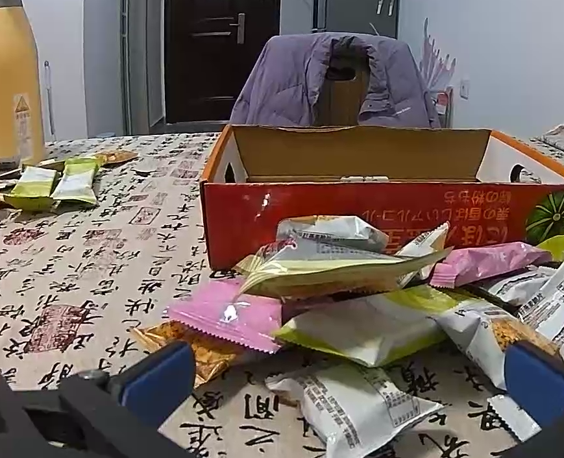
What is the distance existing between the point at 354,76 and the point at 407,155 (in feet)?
2.935

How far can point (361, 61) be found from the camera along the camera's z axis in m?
1.357

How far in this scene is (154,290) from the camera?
347 millimetres

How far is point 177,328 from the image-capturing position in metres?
0.271

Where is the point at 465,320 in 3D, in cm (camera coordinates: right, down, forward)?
(9.5, 4.8, 23.8)

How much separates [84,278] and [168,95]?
476.7 cm

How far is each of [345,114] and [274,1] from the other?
146.14 inches

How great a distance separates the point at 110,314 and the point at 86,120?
2746mm

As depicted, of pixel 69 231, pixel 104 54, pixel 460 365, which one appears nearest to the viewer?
pixel 460 365

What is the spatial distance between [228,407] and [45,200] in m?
0.363

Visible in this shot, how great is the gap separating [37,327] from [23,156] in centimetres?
44.5

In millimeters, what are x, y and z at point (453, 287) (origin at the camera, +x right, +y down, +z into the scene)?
(114, 40, 309)

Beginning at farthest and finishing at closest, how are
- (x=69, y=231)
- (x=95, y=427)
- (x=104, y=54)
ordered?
1. (x=104, y=54)
2. (x=69, y=231)
3. (x=95, y=427)

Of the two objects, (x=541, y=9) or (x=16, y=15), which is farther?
(x=541, y=9)

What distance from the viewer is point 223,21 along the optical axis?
4579 millimetres

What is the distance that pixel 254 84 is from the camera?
4.587ft

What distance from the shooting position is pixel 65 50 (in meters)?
2.558

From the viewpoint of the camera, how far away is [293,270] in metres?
0.201

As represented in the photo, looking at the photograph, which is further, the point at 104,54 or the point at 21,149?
the point at 104,54

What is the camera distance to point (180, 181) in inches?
23.07

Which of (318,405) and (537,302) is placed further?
(537,302)

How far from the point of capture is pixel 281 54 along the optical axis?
1.363 meters

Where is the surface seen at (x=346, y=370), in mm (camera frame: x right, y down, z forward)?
(29, 66, 220)
